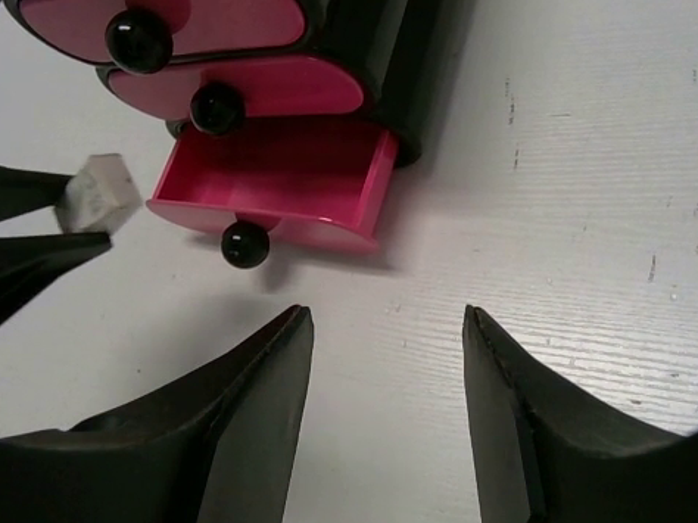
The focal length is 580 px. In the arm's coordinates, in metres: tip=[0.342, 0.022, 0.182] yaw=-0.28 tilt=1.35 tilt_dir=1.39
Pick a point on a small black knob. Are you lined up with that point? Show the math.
Small black knob: at (137, 34)
Where the gripper would land if lowered vertically: (528, 424)
Gap right in the picture ≈ -0.138 m
Gap up in the picture ≈ 0.163 m
Picture right, in the arm's axes = (cos(yaw), sin(yaw)) = (cos(-0.28), sin(-0.28)) = (0.961, -0.276)
Picture up, in the arm's axes = (-sin(yaw), cos(yaw)) = (0.276, 0.961)
Move = gap right × picture right + gap up × picture up = -0.138 × (0.961, -0.276) + 0.163 × (0.276, 0.961) = (-0.088, 0.195) m
Target = tip + move = (0.342, 0.022) + (-0.088, 0.195) = (0.254, 0.217) m
Length of the move = √((-0.088)² + 0.195²) = 0.214 m
Lined up (within 0.02 m)? 0.214 ≥ 0.02, so no
